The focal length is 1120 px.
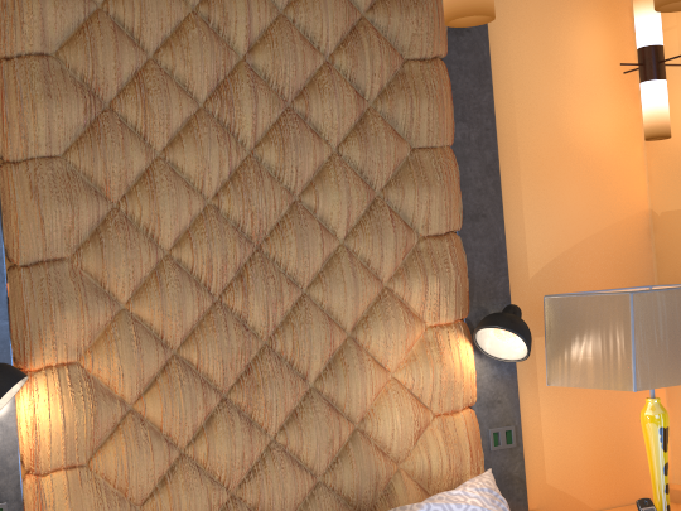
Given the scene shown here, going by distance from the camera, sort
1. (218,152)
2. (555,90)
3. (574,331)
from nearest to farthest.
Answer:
(218,152)
(574,331)
(555,90)

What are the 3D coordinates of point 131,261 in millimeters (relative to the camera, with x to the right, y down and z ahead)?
(-603, 18, 3202)

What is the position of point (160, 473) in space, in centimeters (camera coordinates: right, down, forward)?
(-52, 63, 322)

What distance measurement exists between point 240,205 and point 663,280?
1732 millimetres

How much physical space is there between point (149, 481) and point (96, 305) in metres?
0.53

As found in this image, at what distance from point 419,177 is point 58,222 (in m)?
1.20

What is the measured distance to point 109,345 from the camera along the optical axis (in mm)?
3163

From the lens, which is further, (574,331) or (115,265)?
(574,331)

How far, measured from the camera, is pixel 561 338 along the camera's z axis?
365 centimetres

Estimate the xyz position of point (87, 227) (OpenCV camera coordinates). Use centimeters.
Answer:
(-72, -8, 317)

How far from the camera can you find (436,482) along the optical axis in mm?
3647

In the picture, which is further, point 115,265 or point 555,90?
point 555,90

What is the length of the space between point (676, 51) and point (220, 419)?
213 cm

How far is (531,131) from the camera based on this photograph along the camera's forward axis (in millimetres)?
4014

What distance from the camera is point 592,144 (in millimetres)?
4139

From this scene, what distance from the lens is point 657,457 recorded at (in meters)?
3.61

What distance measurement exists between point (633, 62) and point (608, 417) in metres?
1.32

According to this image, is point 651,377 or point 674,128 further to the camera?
point 674,128

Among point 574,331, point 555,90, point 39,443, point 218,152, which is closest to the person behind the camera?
point 39,443

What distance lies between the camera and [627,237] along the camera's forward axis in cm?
419

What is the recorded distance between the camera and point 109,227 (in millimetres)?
3190

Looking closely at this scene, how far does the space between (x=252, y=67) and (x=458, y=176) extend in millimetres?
800

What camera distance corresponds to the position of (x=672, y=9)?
2.00 m
